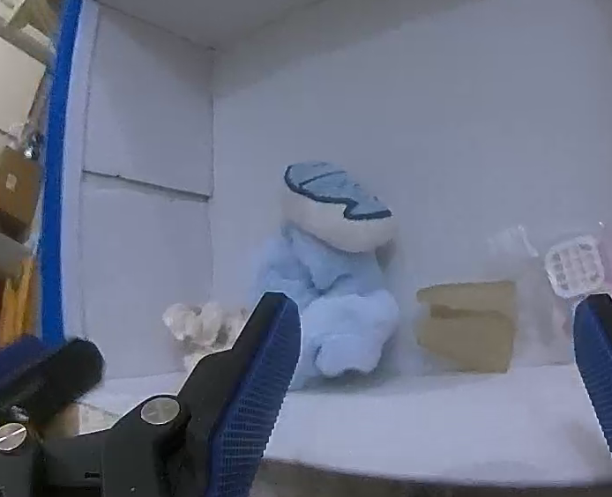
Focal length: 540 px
measured depth of the tan sponge @ (469, 322): 21.8 centimeters
measured depth of the cream scrunchie @ (197, 318): 30.3 centimeters
measured depth of the point at (391, 26): 26.9 centimeters
measured depth of the point at (153, 4): 30.4 centimeters
measured depth of the point at (470, 417): 15.9 centimeters
